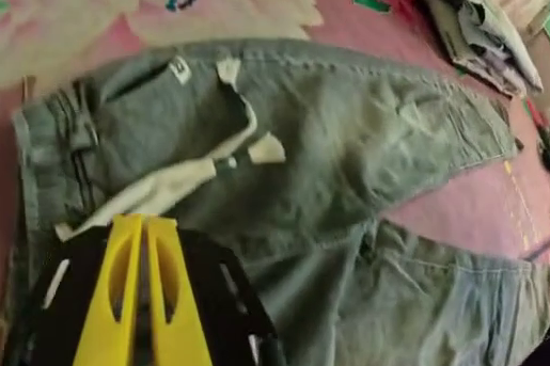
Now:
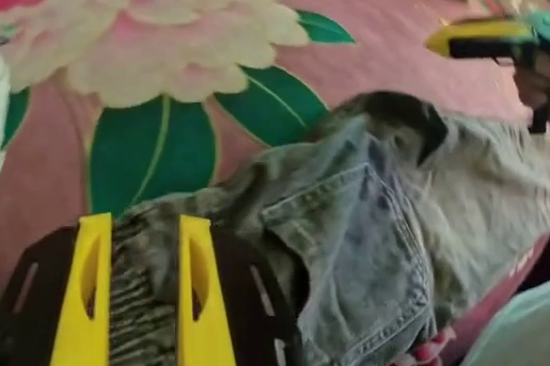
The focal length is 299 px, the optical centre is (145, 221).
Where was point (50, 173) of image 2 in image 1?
out of view
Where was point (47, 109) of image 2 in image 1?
[3, 124]
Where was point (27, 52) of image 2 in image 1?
[5, 43]
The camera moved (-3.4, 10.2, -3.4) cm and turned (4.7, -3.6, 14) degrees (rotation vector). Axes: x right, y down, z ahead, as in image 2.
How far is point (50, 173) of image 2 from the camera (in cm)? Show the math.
In image 1: out of view, so can't triangulate
Depth by eye ≈ 31.5 cm
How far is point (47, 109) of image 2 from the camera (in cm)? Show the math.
In image 1: (3, 124)
Lens distortion: too large to triangulate
Depth by eye ≈ 35.3 cm
